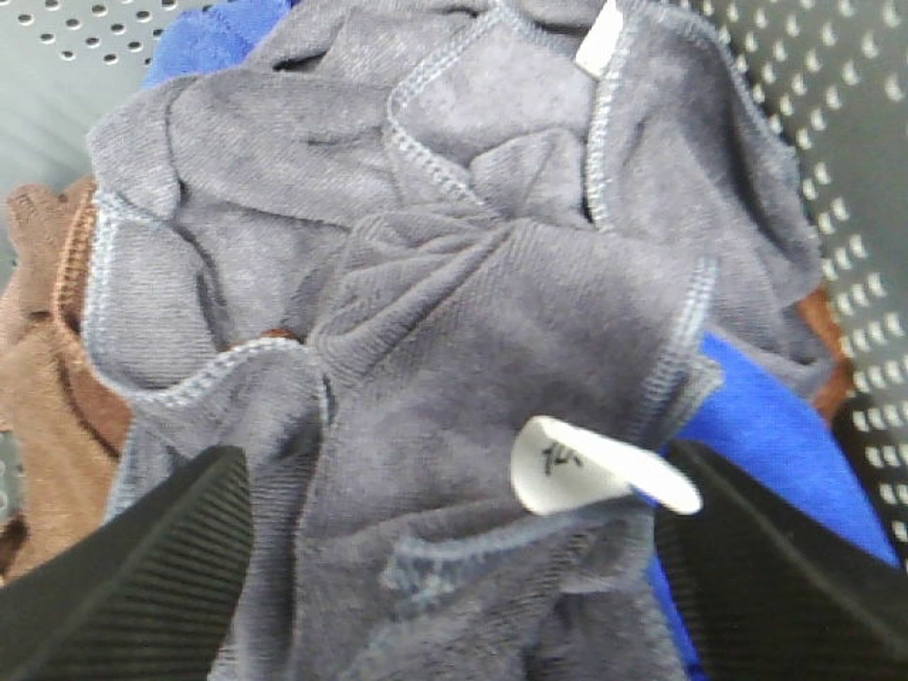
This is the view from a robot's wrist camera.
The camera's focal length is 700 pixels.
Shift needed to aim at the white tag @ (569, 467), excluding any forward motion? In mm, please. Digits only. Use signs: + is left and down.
[-20, -5]
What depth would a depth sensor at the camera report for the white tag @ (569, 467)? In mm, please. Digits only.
120
